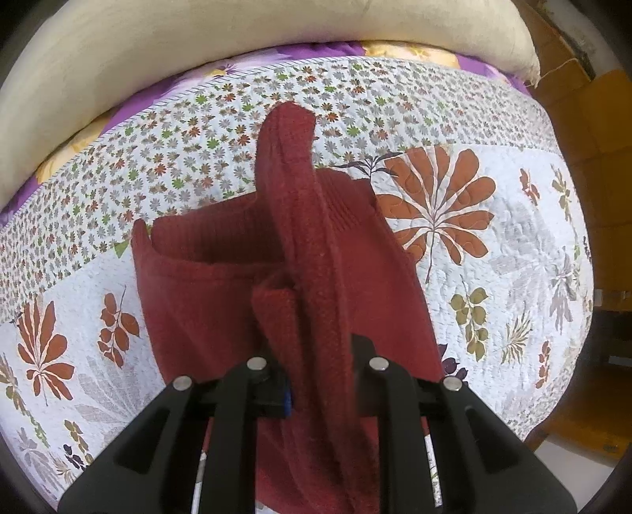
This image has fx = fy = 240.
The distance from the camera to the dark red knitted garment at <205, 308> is 18 centimetres.
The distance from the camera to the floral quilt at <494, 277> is 24 centimetres.
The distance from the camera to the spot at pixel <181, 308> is 18 centimetres.
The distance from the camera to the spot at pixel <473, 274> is 24 centimetres.
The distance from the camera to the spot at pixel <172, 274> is 18 centimetres.
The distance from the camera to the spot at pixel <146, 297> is 18 centimetres.
